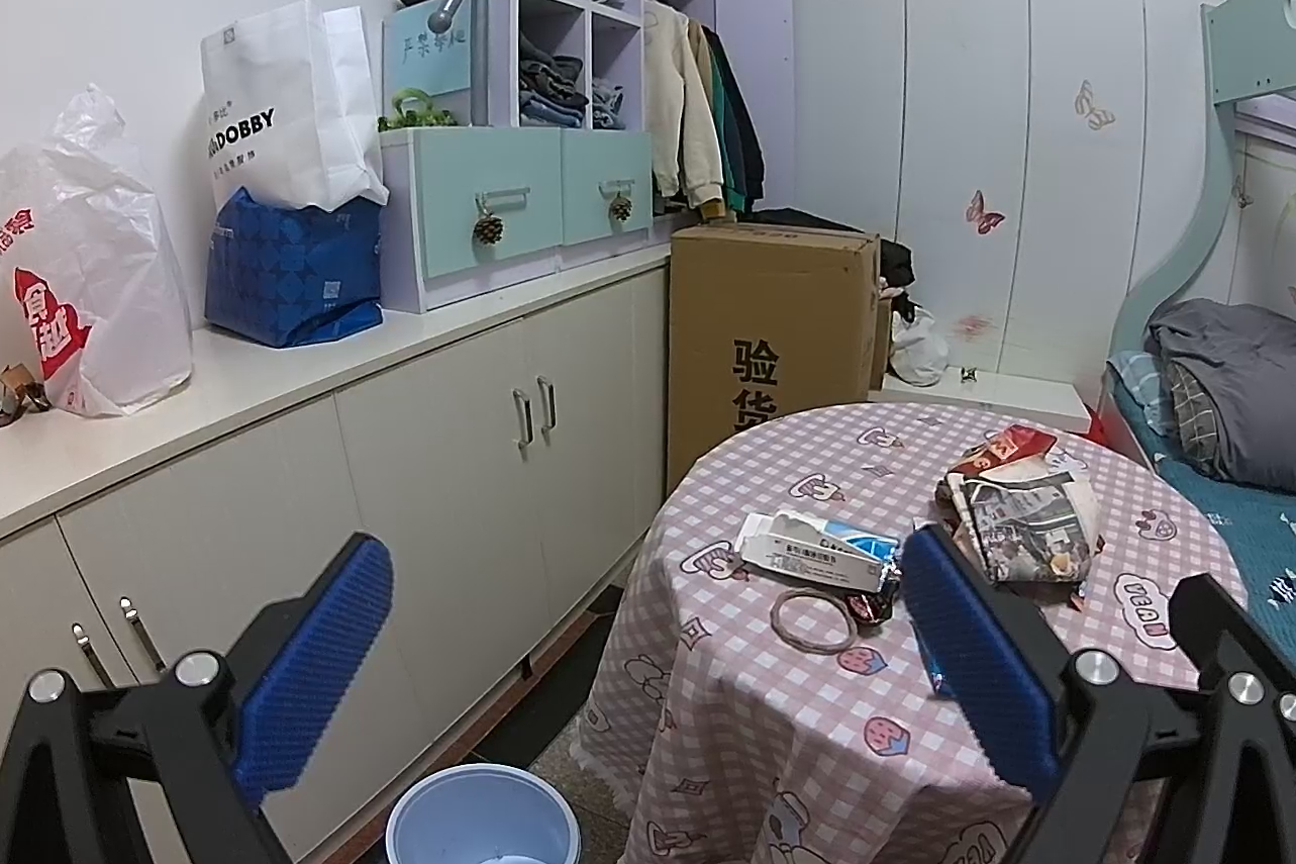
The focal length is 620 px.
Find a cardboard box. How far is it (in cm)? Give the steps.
Location: (776, 311)
Edges: (669, 357), (873, 359)
Apparent size = √((873 − 669)² + (359 − 357)²) = 204 px
True size ≈ 47.4 cm
Distance = focal length × true size ÷ apparent size = 620 × 47.4 ÷ 204 = 144.1 cm
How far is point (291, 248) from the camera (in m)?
0.757
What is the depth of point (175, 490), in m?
0.495
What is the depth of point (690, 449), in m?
1.519
